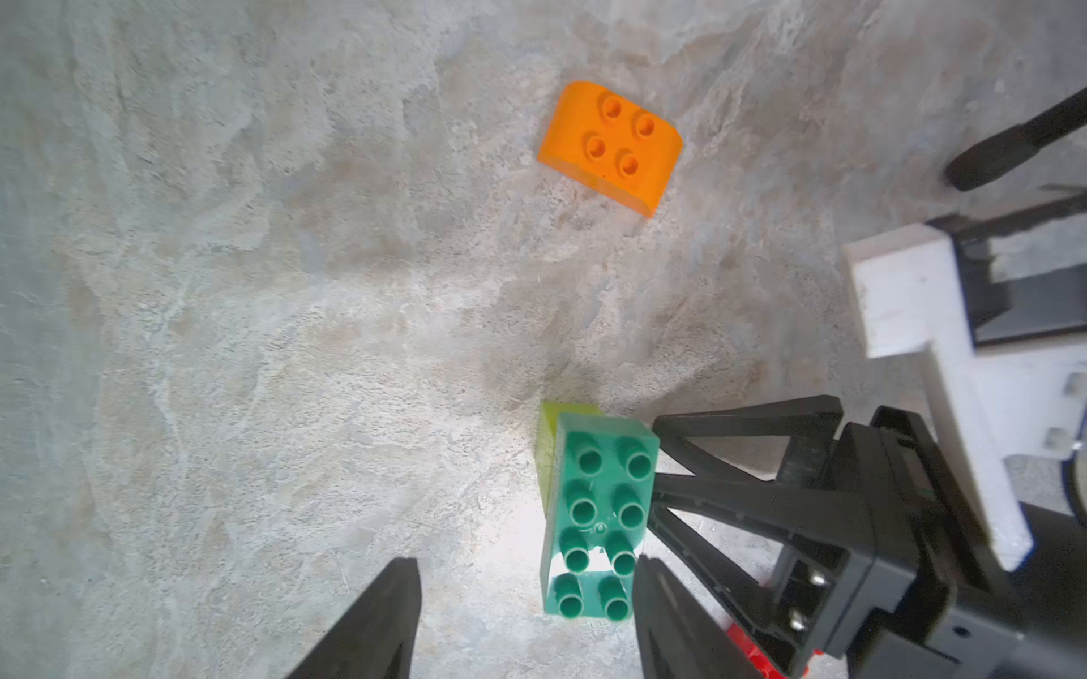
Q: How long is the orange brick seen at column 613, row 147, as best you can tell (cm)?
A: That's around 5.7 centimetres.
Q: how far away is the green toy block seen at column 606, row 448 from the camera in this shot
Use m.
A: Maybe 0.125 metres.
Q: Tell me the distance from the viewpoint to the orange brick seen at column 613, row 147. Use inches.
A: 6.4 inches from the camera.
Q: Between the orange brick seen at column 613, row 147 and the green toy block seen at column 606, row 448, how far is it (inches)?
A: Best guess: 4.7 inches.
